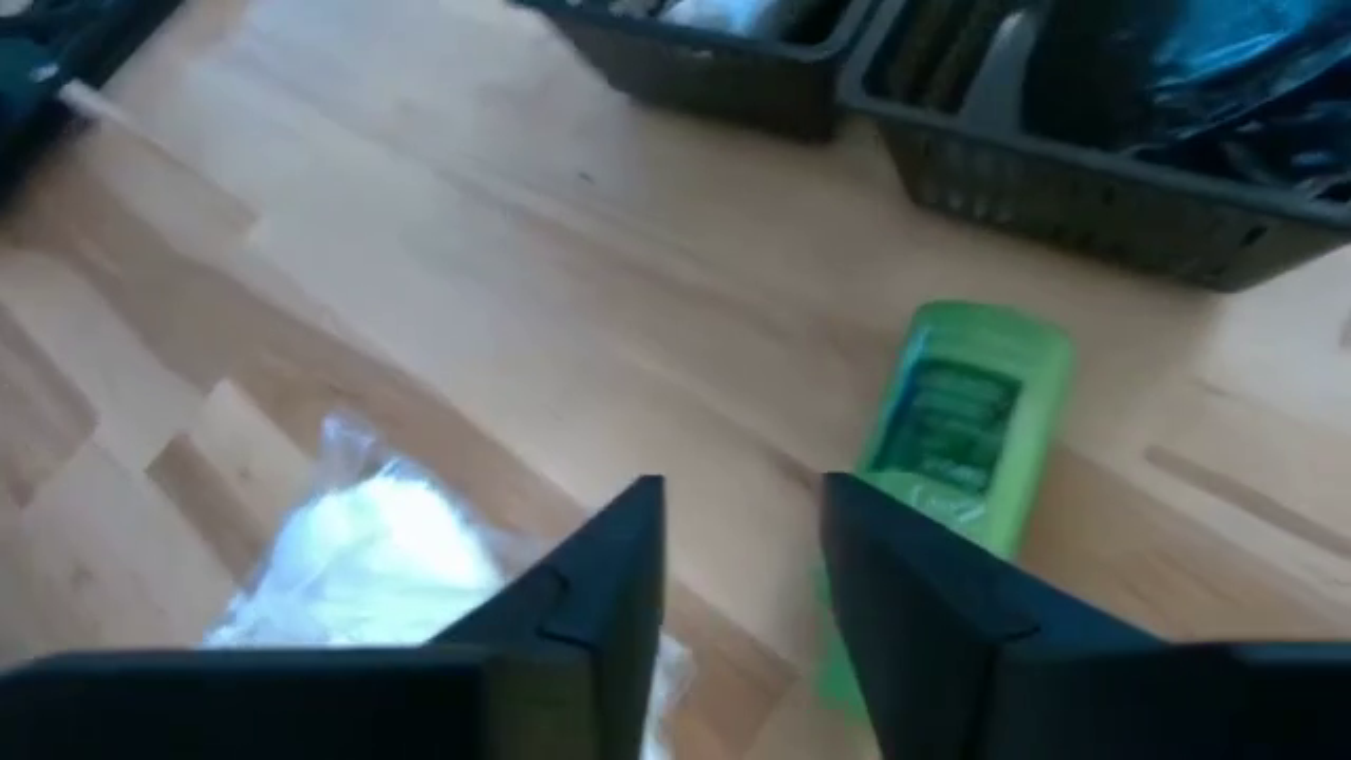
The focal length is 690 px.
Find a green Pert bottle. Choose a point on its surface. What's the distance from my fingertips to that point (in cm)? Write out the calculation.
Where the fingertips would meet: pixel (755, 497), depth ≈ 10.9 cm
Green Pert bottle: pixel (955, 454), depth ≈ 15.0 cm
Forward = object depth − fingertip depth = 15.0 − 10.9 = 4.1 cm
Right of the fingertips ≈ 4.8 cm
Down from the fingertips ≈ -0.2 cm
Total distance = √(forward² + right² + down²) = √(4.1² + 4.8² + (-0.2)²) = 6.3 cm
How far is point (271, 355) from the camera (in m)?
0.252
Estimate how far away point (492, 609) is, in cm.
6.3
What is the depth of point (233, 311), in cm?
26.7
